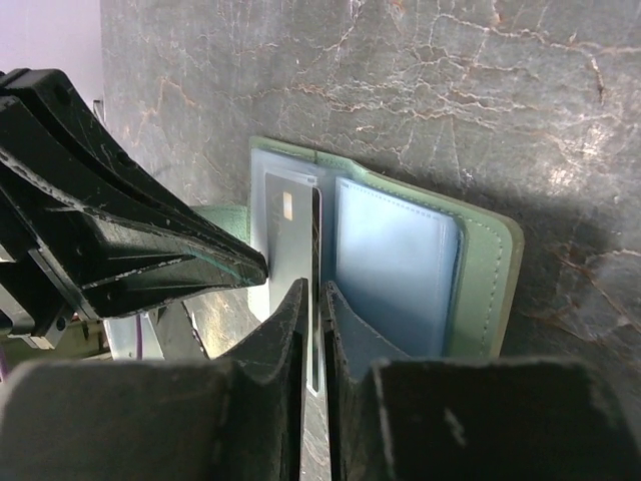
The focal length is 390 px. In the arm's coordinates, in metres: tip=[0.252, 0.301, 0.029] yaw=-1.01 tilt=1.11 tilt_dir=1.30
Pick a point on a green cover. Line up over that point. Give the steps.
Green cover: pixel (493, 237)
Going straight down, the gripper lands at: (351, 279)
Gap right in the image ≈ 0.067 m
Gap up in the image ≈ 0.025 m
Image right, in the arm's axes = (cos(yaw), sin(yaw)) = (cos(-1.01), sin(-1.01)) = (0.532, -0.847)
Image up, in the arm's axes = (-sin(yaw), cos(yaw)) = (0.847, 0.532)
Move = gap right · image right + gap up · image up = 0.067 · (0.532, -0.847) + 0.025 · (0.847, 0.532) = (0.057, -0.043) m
Goal = tip + move = (0.252, 0.301) + (0.057, -0.043) = (0.309, 0.258) m
Distance to move = √(0.057² + (-0.043)²) = 0.071 m
Lined up already (within 0.02 m)? 0.071 ≥ 0.02, so no
